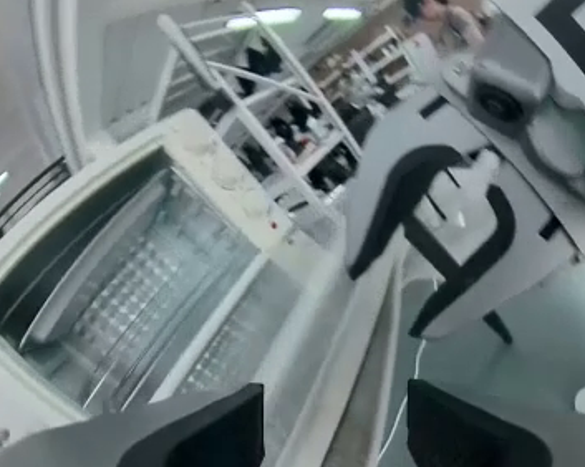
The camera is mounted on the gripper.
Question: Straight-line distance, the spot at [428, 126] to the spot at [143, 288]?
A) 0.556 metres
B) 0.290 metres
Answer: A

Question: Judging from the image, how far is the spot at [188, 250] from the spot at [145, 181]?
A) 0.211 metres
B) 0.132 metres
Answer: A

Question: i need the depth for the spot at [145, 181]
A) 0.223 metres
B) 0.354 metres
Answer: B

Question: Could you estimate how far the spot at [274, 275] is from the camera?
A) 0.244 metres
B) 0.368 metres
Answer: B

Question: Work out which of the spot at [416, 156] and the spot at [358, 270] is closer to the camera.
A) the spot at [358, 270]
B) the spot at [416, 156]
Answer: B

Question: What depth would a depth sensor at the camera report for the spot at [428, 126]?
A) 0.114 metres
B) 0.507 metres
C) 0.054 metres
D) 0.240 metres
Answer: A

